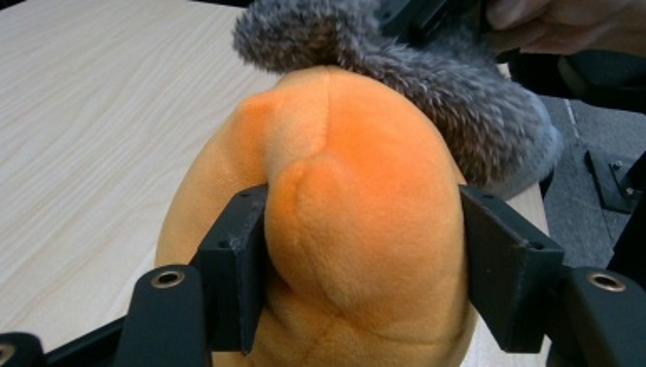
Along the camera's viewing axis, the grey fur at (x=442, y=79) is 4.9 inches out.
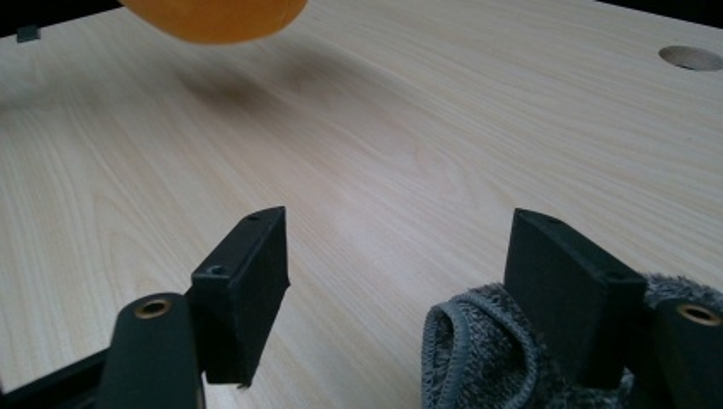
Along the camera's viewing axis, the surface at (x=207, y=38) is 10.1 inches out.
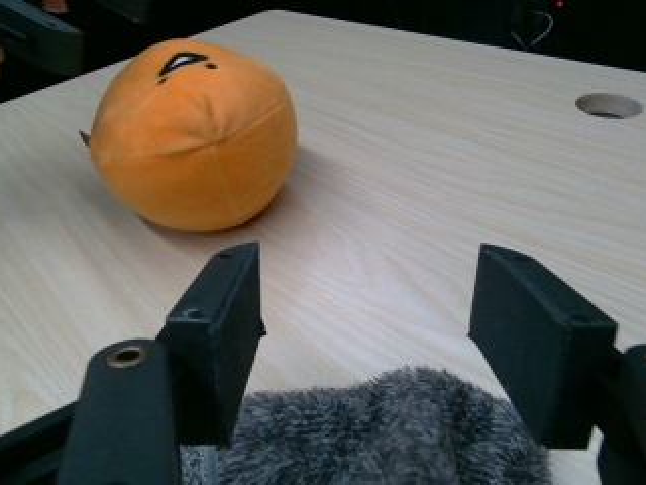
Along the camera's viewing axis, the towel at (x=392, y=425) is 5.9 inches out.
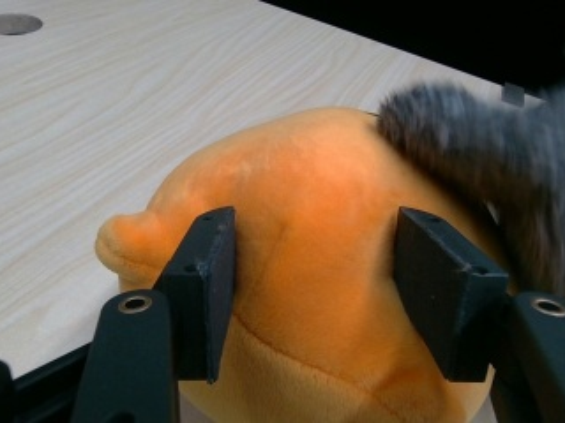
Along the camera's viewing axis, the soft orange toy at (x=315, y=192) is 3.8 inches out.
